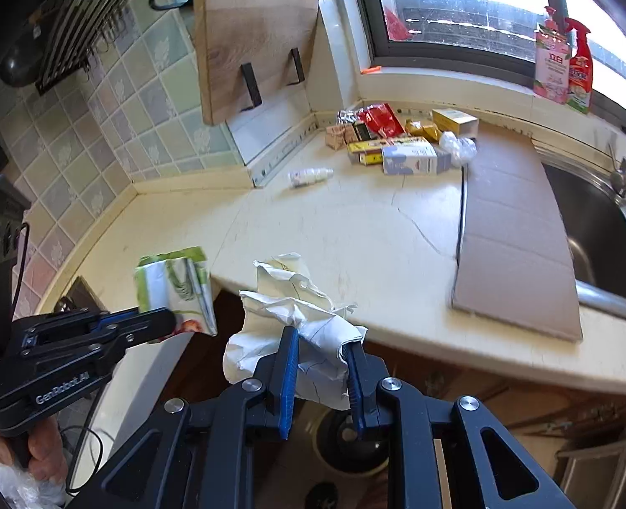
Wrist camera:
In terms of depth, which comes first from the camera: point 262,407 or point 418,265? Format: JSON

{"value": "point 262,407"}

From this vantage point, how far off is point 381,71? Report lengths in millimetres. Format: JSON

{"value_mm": 522}

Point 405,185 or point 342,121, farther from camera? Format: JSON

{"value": "point 342,121"}

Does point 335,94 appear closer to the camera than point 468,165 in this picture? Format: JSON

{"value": false}

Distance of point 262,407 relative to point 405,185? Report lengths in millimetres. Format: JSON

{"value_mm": 340}

